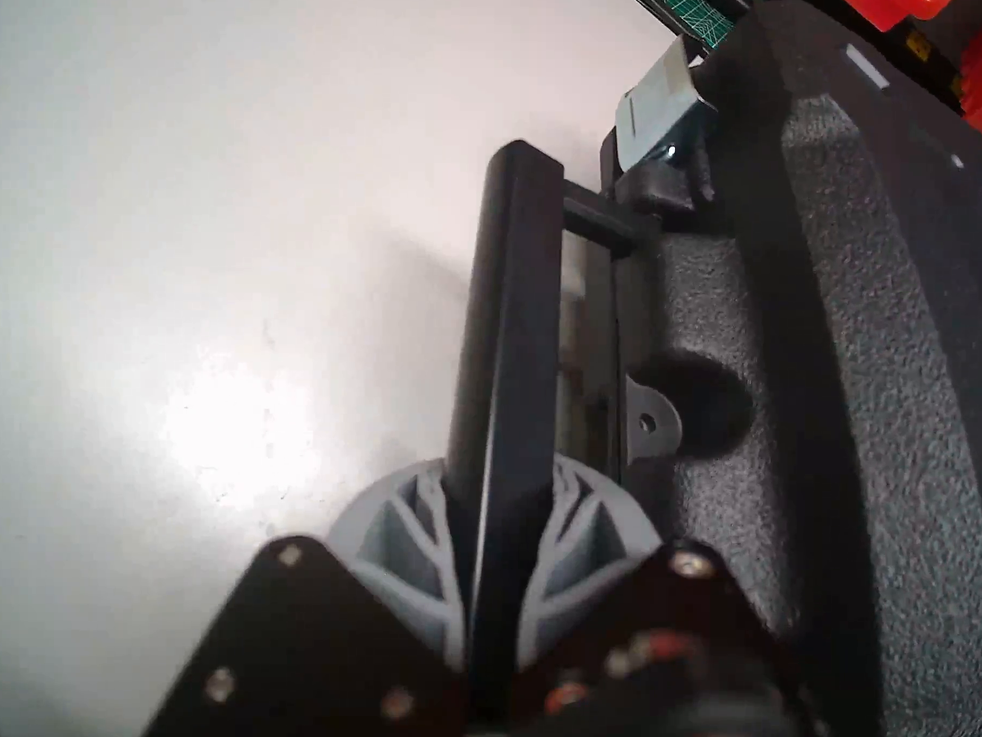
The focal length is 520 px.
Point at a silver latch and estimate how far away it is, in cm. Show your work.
Position in the image: (656, 110)
Endpoints: (618, 161), (693, 81)
Size in pixels = √((693 - 618)² + (161 - 81)²) = 110 px
Real size ≈ 3.4 cm
Distance from the camera = focal length · real size / size in pixels = 520 · 3.4 / 110 = 16.1 cm
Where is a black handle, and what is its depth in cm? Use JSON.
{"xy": [505, 373], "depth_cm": 10.9}
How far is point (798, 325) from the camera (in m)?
0.110
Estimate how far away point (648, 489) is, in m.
0.111
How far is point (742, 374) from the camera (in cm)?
11.6
